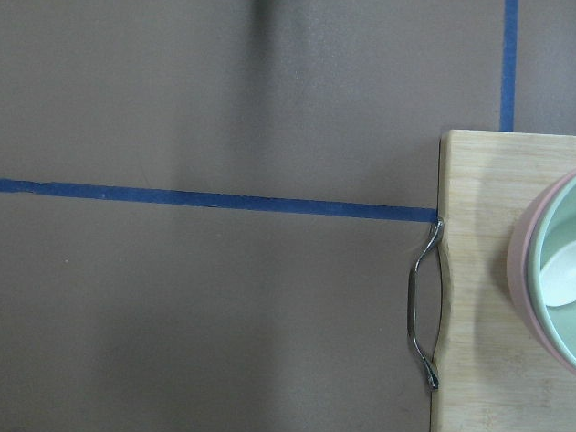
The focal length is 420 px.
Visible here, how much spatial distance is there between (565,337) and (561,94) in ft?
0.581

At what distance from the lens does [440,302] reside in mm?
300

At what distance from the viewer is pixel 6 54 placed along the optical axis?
0.308 metres

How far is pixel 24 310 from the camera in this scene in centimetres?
29.8

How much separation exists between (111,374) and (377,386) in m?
0.187

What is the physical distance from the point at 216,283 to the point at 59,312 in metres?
0.112

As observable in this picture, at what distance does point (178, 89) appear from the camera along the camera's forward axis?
30.7 cm

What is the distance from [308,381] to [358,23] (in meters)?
0.262

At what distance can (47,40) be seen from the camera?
30.9 cm

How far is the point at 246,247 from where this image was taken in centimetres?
30.2

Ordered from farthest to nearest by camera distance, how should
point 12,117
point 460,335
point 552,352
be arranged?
point 12,117
point 460,335
point 552,352

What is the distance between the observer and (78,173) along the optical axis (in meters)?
0.303

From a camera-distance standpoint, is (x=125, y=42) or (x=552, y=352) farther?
(x=125, y=42)

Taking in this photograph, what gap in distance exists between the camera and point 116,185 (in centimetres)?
30.3

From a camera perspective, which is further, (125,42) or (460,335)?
(125,42)

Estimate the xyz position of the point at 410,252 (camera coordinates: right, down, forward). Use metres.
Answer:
(0.088, 0.026, 0.302)

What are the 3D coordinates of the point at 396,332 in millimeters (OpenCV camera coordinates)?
(77, 83, 299)

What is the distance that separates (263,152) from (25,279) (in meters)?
0.192

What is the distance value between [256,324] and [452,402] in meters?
0.142

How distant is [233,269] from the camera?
0.987ft

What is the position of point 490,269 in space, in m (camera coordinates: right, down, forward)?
(0.138, 0.037, 0.286)

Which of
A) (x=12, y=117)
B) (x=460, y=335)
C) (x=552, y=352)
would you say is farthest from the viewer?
(x=12, y=117)
